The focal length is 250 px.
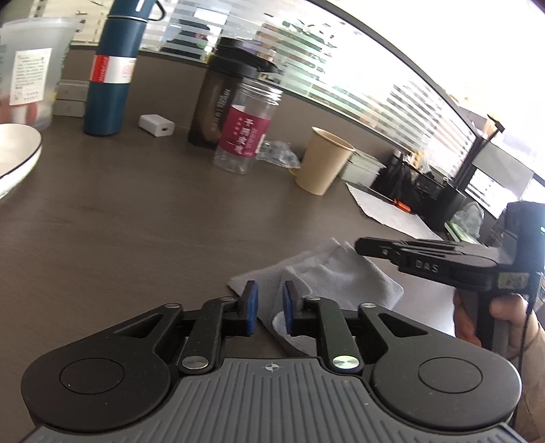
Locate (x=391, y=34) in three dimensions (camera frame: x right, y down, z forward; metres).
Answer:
(2.027, -3.252, 2.984)

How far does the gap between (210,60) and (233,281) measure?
33.6 centimetres

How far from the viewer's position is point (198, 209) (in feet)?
0.849

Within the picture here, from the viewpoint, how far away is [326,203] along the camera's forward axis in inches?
16.13

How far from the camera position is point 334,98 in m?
0.513

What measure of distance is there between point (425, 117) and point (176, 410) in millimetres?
797

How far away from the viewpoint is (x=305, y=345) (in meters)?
0.164

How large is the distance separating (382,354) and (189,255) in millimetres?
171

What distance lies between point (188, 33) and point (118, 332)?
19.95 inches

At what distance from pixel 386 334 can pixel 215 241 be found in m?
0.184

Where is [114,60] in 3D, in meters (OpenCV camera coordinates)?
(-0.218, -0.233, 0.246)

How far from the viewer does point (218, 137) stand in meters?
0.394

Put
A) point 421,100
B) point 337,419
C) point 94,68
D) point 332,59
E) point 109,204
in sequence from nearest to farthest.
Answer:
1. point 337,419
2. point 109,204
3. point 94,68
4. point 332,59
5. point 421,100

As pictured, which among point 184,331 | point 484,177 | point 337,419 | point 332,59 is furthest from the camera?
point 484,177

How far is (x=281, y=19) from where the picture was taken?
380 millimetres

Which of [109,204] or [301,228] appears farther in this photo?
[301,228]

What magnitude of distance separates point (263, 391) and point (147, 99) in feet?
1.669

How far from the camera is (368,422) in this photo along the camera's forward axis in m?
0.038

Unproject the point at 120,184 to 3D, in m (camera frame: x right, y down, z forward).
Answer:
(-0.162, -0.046, 0.238)

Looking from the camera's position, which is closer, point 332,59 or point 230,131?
point 230,131

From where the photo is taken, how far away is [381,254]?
0.785ft

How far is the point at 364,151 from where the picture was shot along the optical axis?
0.604 m

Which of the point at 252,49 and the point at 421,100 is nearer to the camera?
the point at 252,49
